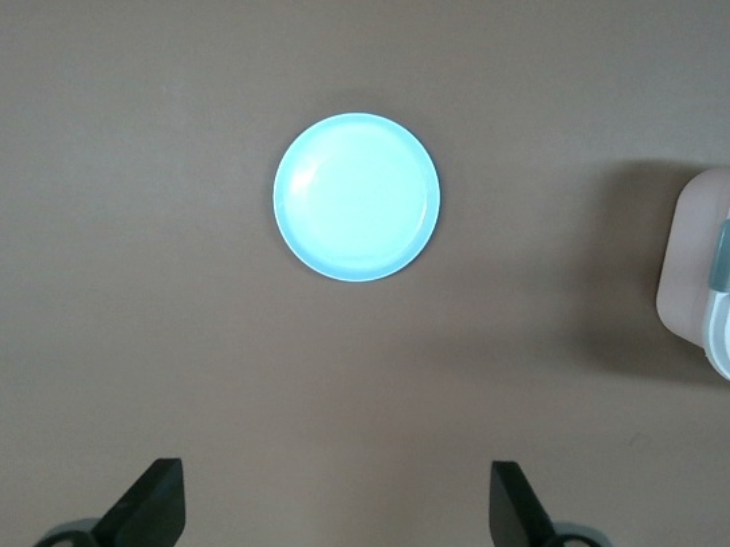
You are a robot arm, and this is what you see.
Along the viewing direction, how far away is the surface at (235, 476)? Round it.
About 26 in.
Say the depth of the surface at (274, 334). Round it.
About 25 in.
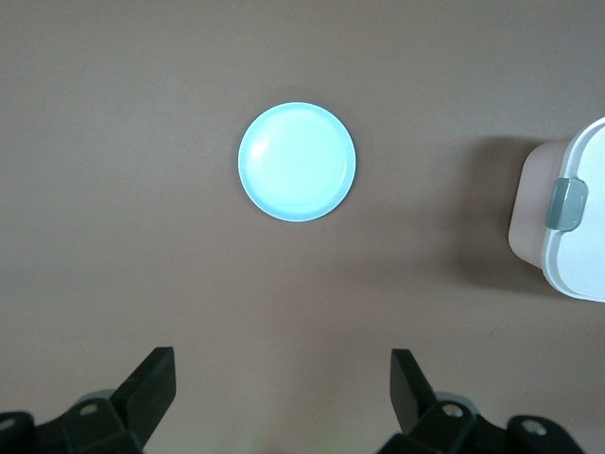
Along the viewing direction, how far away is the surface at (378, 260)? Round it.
About 25 in.
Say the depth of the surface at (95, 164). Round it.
About 24 in.
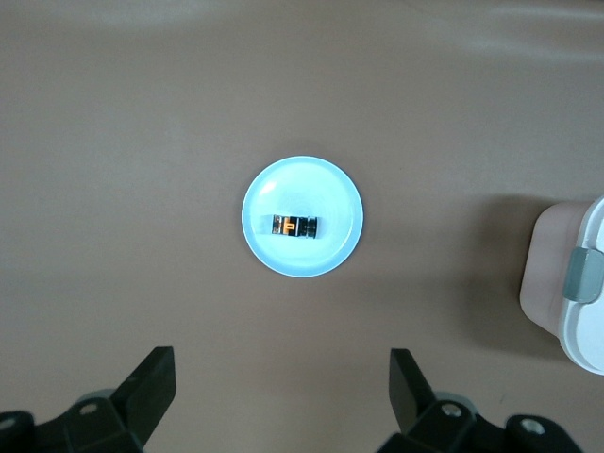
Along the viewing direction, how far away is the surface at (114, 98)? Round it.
About 22 in.
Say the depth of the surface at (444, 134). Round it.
About 23 in.
